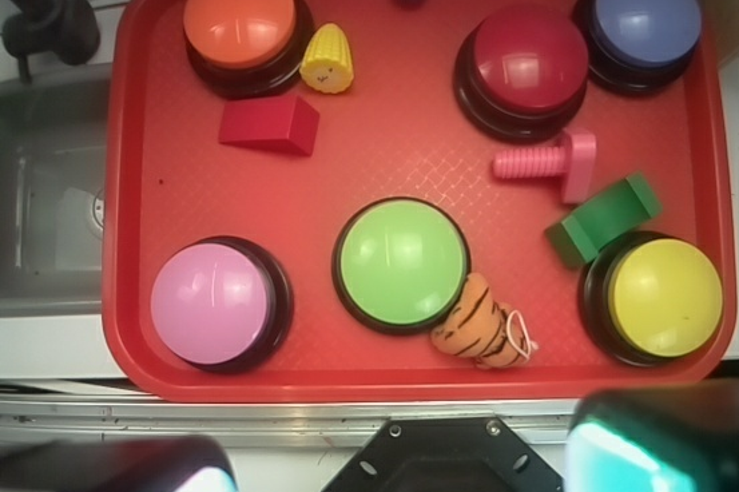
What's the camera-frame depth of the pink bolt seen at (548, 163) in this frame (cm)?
27.1 centimeters
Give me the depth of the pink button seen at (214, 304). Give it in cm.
25.6 centimeters
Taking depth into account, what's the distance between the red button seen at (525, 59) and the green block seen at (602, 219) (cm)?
10.9 centimeters
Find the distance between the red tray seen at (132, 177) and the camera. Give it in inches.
11.4 inches
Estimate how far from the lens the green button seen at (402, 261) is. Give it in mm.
258 millimeters
